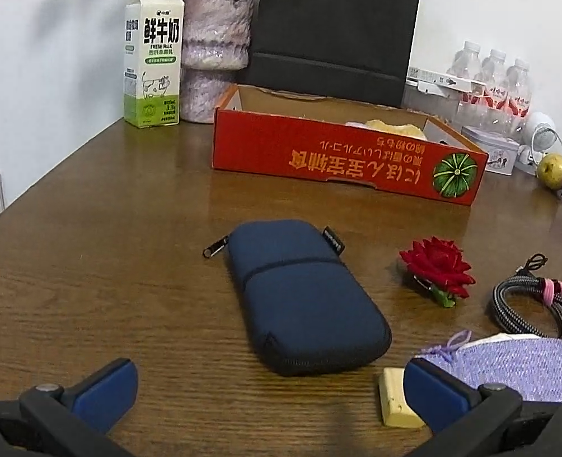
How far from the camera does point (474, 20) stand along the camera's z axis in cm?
69.9

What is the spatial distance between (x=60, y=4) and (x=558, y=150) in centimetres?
108.0

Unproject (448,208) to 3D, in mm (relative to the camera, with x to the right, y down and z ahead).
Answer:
(201, -26, 474)

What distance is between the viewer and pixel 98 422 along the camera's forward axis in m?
0.102

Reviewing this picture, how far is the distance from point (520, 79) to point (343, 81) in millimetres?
404

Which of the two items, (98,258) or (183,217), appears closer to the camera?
(98,258)

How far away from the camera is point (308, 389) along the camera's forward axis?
0.204 m

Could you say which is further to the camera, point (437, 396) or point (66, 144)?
point (66, 144)

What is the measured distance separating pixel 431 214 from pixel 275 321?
0.297 meters

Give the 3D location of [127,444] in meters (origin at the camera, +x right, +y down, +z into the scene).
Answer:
(-0.067, 0.094, 0.157)

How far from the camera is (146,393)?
186 millimetres

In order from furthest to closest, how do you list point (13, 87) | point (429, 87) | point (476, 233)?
point (13, 87) > point (429, 87) > point (476, 233)

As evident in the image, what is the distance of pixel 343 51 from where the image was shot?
2.072ft

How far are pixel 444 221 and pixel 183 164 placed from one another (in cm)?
30.4

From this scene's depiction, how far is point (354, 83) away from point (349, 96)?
24mm

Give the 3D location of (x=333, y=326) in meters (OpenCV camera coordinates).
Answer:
(0.028, 0.050, 0.212)

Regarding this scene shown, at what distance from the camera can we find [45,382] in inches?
7.01

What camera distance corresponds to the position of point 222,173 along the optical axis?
0.465 meters

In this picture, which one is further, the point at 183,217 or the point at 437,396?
the point at 183,217

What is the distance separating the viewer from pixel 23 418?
7.6 centimetres

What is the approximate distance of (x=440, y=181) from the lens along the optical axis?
0.478m

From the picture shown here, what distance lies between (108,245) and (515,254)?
388 mm

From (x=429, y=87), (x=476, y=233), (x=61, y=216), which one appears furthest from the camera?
(x=429, y=87)
